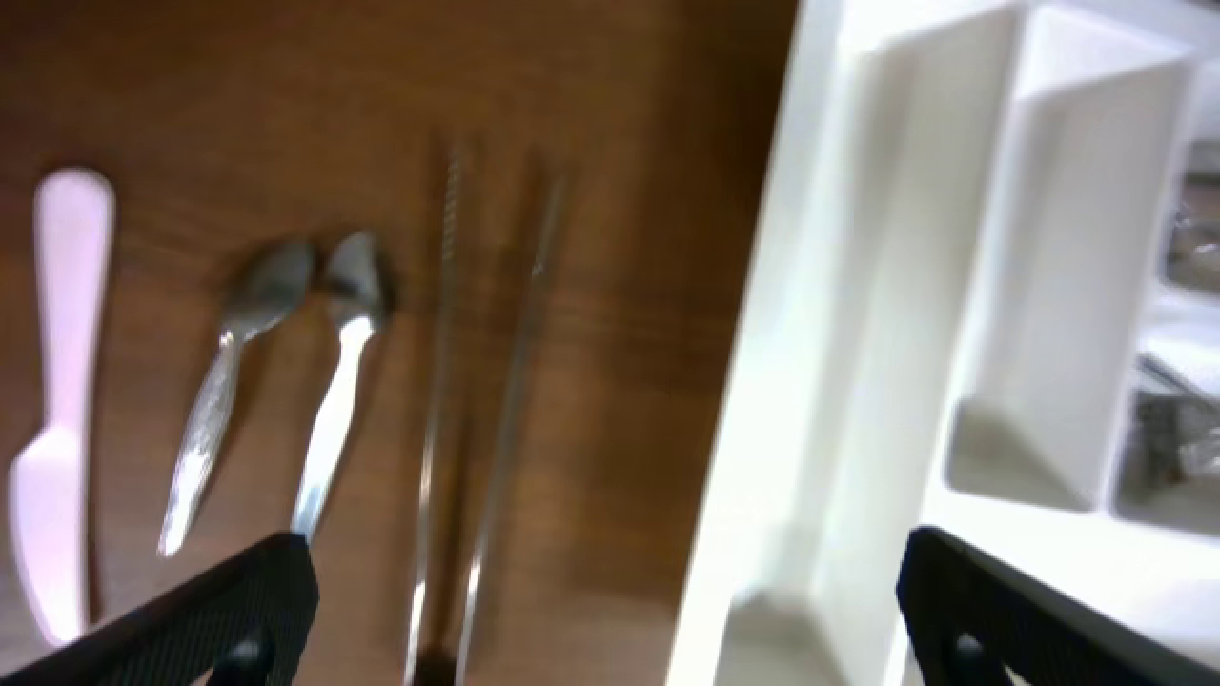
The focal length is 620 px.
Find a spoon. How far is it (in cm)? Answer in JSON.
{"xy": [273, 288], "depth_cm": 23.3}
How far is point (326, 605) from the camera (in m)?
0.250
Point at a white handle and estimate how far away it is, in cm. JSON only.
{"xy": [332, 422], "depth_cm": 24.6}
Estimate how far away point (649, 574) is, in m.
0.273
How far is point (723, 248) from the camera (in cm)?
27.5
